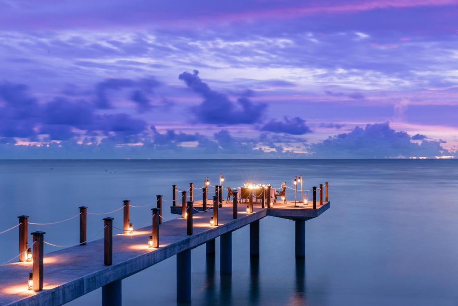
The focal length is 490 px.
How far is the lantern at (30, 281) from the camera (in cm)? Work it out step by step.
Edges: (30, 272), (30, 290)
Real span ≈ 34.0 cm
Span in pixels = 290 - 272 = 18 px
Distance from the camera = focal length × real span / span in pixels = 490 × 34.0 / 18 = 925.6 cm
